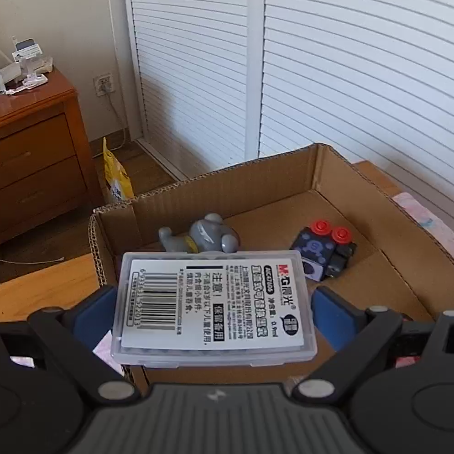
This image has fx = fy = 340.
Before I do anything, I need to know how wide the barcode label at (x=157, y=291) is. Give it in inches. Answer in JSON.
Answer: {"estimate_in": 0.7}
Find the depth of the barcode label at (x=157, y=291). Give it in inches. Answer in JSON.
Answer: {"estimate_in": 5.7}
distance camera the brown cardboard box at (x=398, y=268)
Give it in inches. Answer in JSON.
Answer: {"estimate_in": 11.2}
